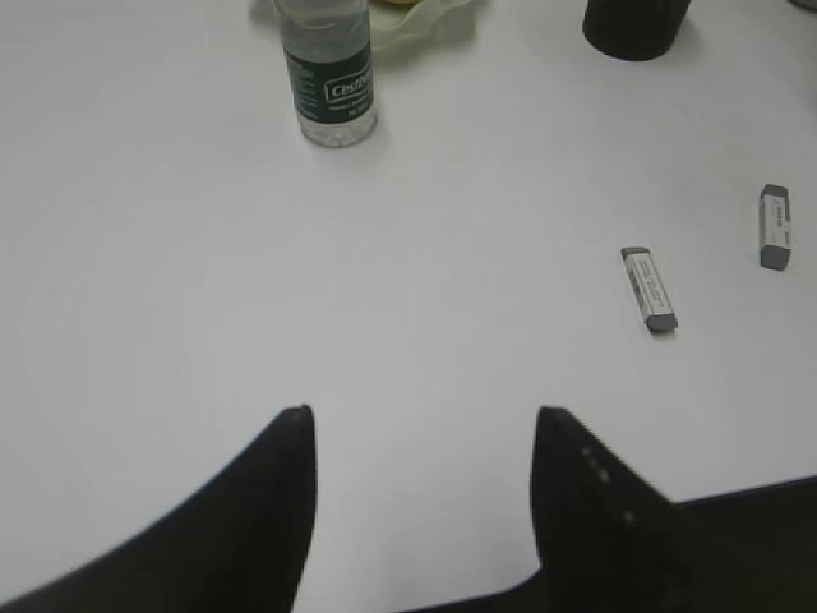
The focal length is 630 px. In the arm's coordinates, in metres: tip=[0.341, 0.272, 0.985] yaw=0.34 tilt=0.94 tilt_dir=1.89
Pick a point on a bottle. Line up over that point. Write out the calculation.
Bottle: pixel (329, 70)
Spot straight below the gripper: (402, 604)
Gap right in the image ≈ -0.053 m
Gap up in the image ≈ 0.301 m
Image right, in the arm's axes = (cos(yaw), sin(yaw)) = (cos(0.34), sin(0.34)) = (0.943, 0.333)
Image up, in the arm's axes = (-sin(yaw), cos(yaw)) = (-0.333, 0.943)
Move = gap right · image right + gap up · image up = -0.053 · (0.943, 0.333) + 0.301 · (-0.333, 0.943) = (-0.150, 0.266) m
Target = tip + move = (0.341, 0.272) + (-0.150, 0.266) = (0.191, 0.538) m
Distance to move = √((-0.150)² + 0.266²) = 0.305 m
Lined up to begin with (within 0.02 m)? 0.305 ≥ 0.02, so no
